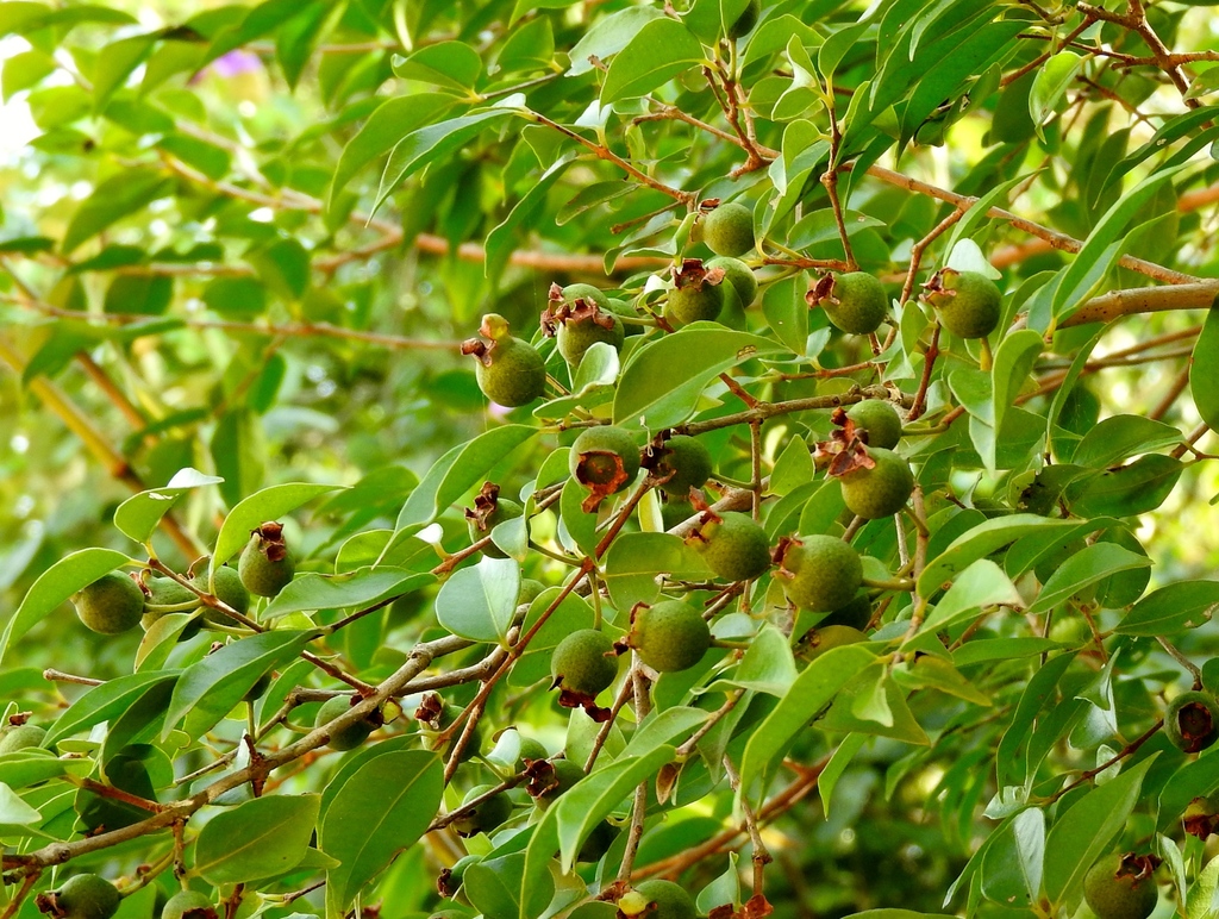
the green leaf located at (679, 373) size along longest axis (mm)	49
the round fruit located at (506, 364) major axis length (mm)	30
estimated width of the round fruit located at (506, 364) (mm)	21
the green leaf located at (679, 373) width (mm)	23
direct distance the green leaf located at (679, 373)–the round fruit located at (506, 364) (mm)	59
